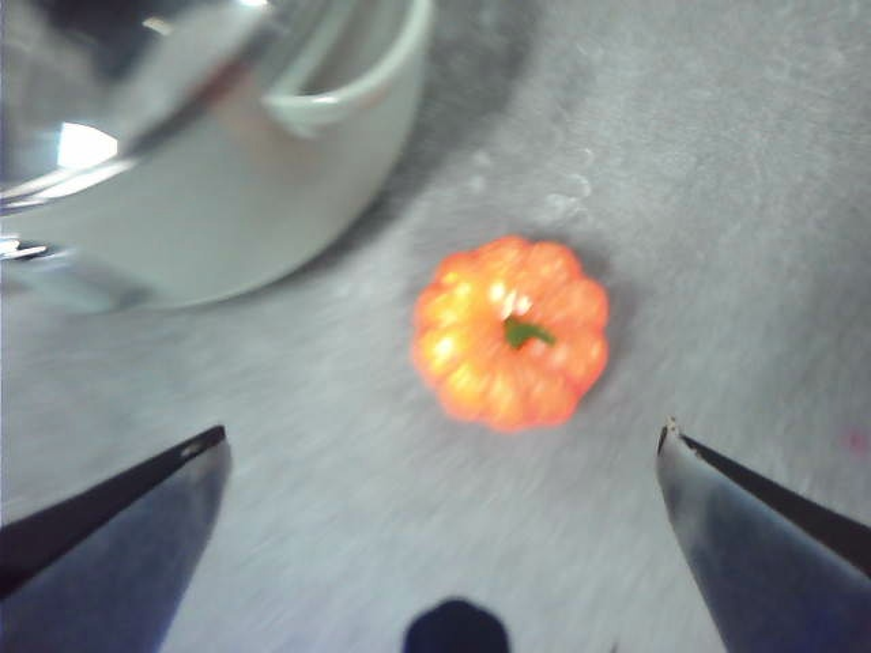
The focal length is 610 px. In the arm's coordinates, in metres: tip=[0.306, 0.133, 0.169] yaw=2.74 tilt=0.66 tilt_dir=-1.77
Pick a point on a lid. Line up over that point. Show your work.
Lid: at (98, 71)
Going straight down, the gripper lands at: (494, 472)
Offset right in the image ≈ -0.211 m
Offset up in the image ≈ 0.211 m
Image right, in the arm's axes = (cos(yaw), sin(yaw)) = (cos(2.74), sin(2.74)) = (-0.920, 0.391)
Image up, in the arm's axes = (-sin(yaw), cos(yaw)) = (-0.391, -0.920)
Move = offset right × image right + offset up × image up = -0.211 × (-0.920, 0.391) + 0.211 × (-0.391, -0.920) = (0.112, -0.277) m
Target = tip + move = (0.306, 0.133) + (0.112, -0.277) = (0.418, -0.144) m
Length of the move = √(0.112² + (-0.277)²) = 0.299 m
Already lined up (within 0.02 m)? 0.299 ≥ 0.02, so no
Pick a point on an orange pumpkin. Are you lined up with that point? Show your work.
Orange pumpkin: at (509, 347)
Going straight down, the gripper lands at: (494, 472)
Offset right in the image ≈ 0.011 m
Offset up in the image ≈ 0.046 m
Image right, in the arm's axes = (cos(yaw), sin(yaw)) = (cos(2.74), sin(2.74)) = (-0.920, 0.391)
Image up, in the arm's axes = (-sin(yaw), cos(yaw)) = (-0.391, -0.920)
Move = offset right × image right + offset up × image up = 0.011 × (-0.920, 0.391) + 0.046 × (-0.391, -0.920) = (-0.028, -0.038) m
Target = tip + move = (0.306, 0.133) + (-0.028, -0.038) = (0.278, 0.095) m
Length of the move = √((-0.028)² + (-0.038)²) = 0.047 m
Lined up (within 0.02 m)? 0.047 ≥ 0.02, so no
